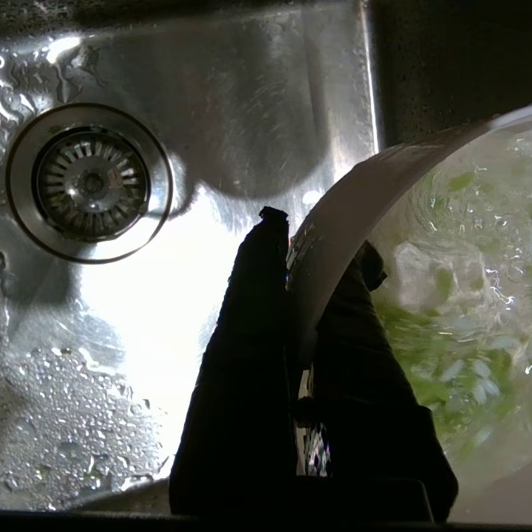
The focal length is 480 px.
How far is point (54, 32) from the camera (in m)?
0.316
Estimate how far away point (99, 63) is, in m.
0.332
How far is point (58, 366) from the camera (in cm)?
39.1
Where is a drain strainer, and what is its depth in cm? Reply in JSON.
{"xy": [89, 168], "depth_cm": 35.5}
